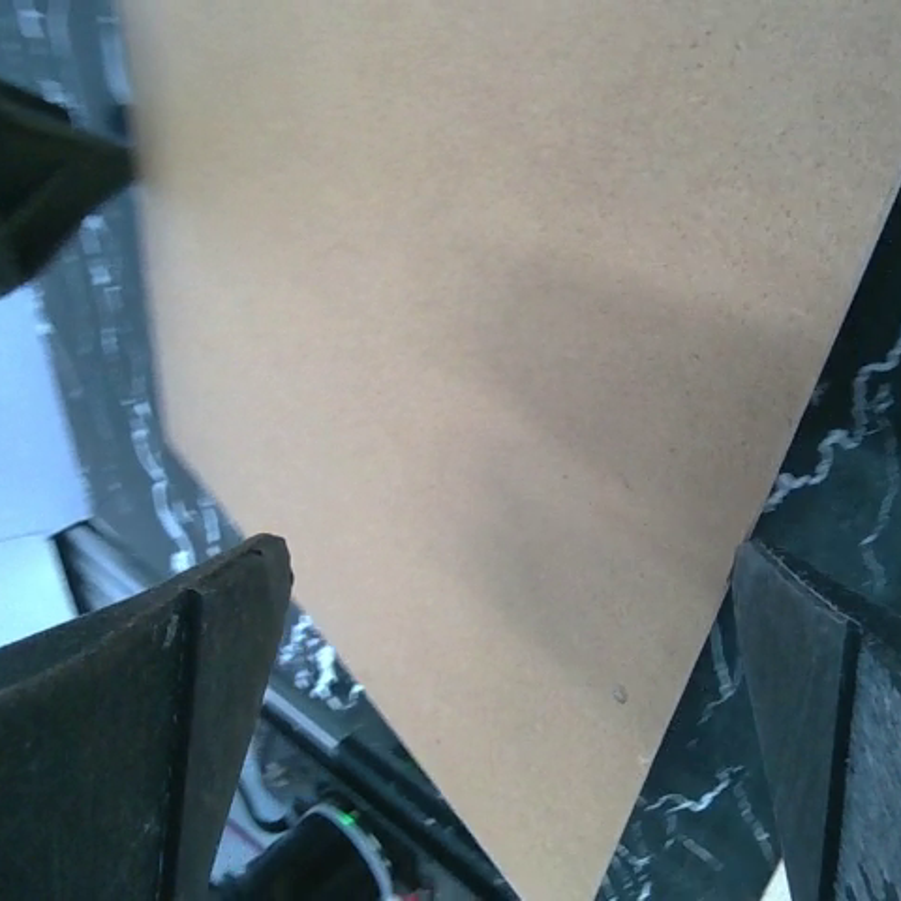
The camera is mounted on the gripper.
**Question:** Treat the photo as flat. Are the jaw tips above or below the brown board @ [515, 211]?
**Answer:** below

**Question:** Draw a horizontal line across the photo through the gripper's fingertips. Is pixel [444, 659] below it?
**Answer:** yes

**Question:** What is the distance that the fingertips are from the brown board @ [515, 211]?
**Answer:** 10.7 cm

